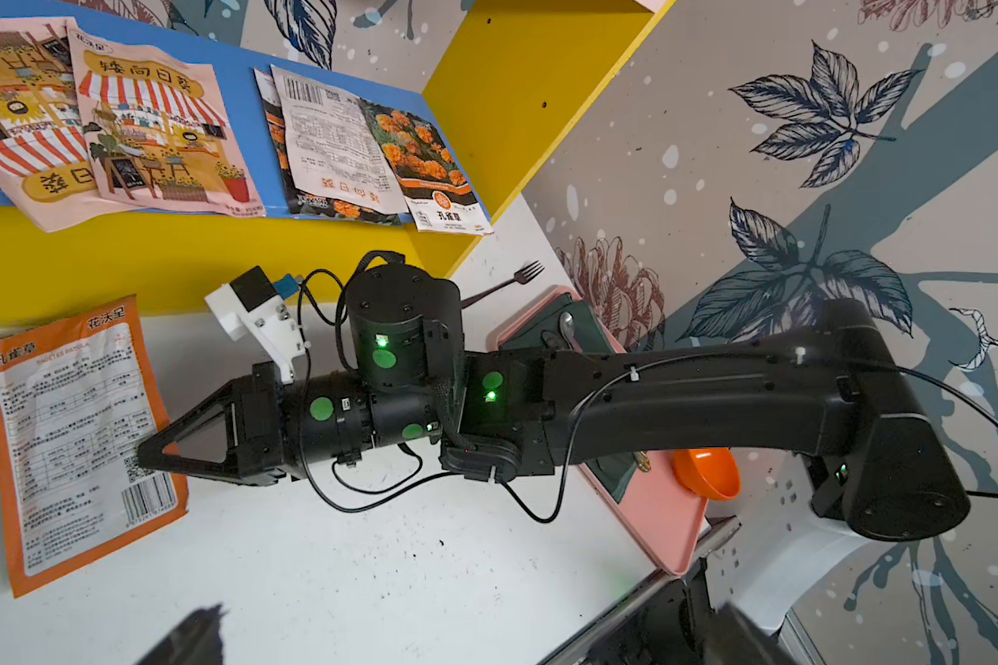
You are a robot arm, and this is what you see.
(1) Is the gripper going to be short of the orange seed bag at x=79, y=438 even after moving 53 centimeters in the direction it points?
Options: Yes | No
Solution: No
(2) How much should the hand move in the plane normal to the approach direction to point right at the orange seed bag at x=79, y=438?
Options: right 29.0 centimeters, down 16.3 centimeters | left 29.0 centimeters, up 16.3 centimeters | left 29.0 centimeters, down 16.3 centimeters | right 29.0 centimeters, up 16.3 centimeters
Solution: left 29.0 centimeters, down 16.3 centimeters
